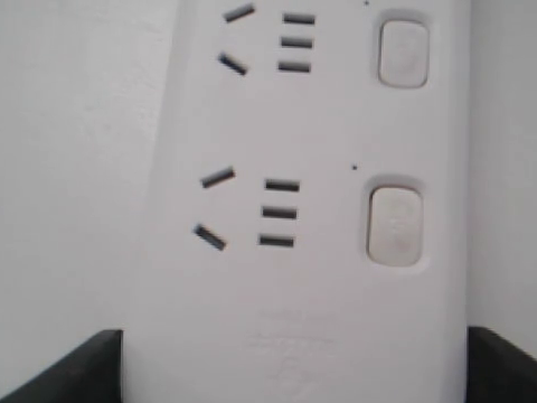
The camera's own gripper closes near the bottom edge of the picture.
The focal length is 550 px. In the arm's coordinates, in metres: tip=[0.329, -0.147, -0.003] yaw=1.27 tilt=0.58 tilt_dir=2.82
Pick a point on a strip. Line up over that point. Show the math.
Strip: pixel (302, 281)
Going straight down, the gripper lands at: (296, 390)
Error right in the picture: about 0.000 m
Error up in the picture: about 0.022 m
Picture right, in the arm's axes = (cos(yaw), sin(yaw)) = (cos(1.27), sin(1.27)) = (0.296, 0.955)
Picture up, in the arm's axes = (-sin(yaw), cos(yaw)) = (-0.955, 0.296)
Move = error right * picture right + error up * picture up = 0.000 * (0.296, 0.955) + 0.022 * (-0.955, 0.296) = (-0.021, 0.007) m
New position = tip + move = (0.329, -0.147) + (-0.021, 0.007) = (0.308, -0.140) m
Distance to move = sqrt((-0.021)^2 + 0.007^2) = 0.022 m
Already lined up (within 0.02 m)? 0.022 >= 0.02, so no
